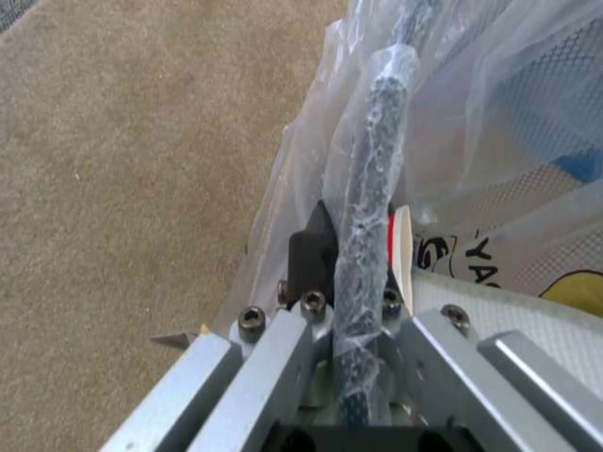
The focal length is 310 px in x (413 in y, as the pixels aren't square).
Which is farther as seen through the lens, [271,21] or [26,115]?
[271,21]

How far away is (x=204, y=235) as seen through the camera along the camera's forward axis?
0.41 metres

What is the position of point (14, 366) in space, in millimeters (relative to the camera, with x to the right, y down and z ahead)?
(-287, 104, 303)

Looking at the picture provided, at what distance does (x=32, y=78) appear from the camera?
0.38m

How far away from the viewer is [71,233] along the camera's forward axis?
35.0 centimetres

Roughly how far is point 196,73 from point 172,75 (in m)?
0.04

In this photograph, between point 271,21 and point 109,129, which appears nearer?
point 109,129

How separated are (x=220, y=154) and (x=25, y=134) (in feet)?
0.75

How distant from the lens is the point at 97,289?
0.35 metres

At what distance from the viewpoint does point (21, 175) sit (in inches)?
13.63

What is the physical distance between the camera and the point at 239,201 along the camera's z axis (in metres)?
0.44

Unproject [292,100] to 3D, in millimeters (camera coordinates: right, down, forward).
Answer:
(-15, -166, 529)

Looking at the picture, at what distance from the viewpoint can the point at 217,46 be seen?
0.50m

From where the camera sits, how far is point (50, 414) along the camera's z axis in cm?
30.5

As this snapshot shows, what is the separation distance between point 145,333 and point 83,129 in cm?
21.1

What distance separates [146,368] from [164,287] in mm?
71

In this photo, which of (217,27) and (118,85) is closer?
(118,85)

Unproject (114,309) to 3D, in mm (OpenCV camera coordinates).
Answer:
(-214, 70, 348)

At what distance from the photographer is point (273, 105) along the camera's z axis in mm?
510

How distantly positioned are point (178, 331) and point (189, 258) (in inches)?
2.76

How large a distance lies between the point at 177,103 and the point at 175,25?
110 millimetres

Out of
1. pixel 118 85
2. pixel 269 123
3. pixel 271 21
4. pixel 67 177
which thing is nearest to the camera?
pixel 67 177

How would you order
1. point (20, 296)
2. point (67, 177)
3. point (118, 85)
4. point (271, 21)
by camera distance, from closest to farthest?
point (20, 296)
point (67, 177)
point (118, 85)
point (271, 21)
